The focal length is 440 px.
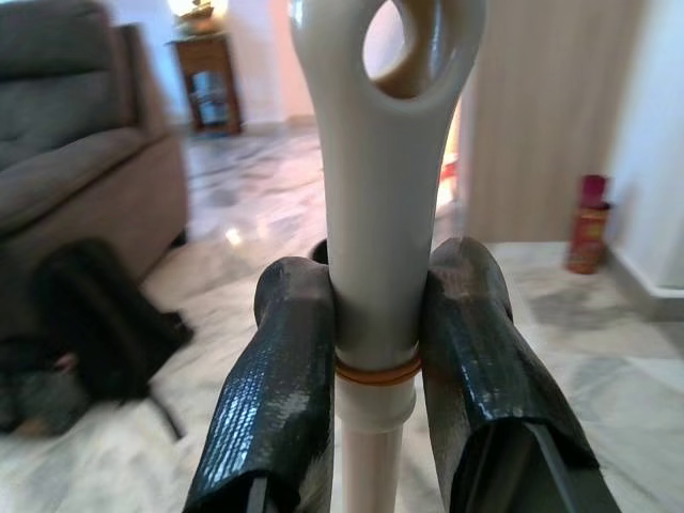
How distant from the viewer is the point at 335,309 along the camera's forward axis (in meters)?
0.087

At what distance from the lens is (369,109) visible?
0.062 meters

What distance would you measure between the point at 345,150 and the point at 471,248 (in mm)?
59

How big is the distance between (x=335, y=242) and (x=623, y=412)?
1.136m

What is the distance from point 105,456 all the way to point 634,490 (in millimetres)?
1123

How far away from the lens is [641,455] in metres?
0.889

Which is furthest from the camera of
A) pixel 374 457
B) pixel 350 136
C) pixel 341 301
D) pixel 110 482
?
pixel 110 482

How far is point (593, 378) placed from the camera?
103.4 cm

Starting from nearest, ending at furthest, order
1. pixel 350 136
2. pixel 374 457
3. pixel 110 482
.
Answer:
pixel 350 136
pixel 374 457
pixel 110 482

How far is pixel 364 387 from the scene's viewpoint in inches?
3.79

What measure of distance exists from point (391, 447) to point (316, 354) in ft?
0.246

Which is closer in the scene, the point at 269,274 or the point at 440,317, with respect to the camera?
the point at 440,317

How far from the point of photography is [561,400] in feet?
0.245

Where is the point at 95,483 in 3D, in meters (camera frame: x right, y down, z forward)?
(-0.534, 0.495, 0.936)

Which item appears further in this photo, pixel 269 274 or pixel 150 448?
pixel 150 448

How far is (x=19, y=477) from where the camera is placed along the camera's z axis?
95.9 centimetres

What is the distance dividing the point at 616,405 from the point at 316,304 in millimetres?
1138

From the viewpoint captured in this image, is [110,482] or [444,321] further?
[110,482]

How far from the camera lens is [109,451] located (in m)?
0.995

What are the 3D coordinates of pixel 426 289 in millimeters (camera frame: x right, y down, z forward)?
(17, 7, 88)

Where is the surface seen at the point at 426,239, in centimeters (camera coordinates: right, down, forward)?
(1.6, -0.3, 8.2)

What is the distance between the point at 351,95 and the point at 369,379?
0.060 m

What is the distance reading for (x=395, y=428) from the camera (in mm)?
124
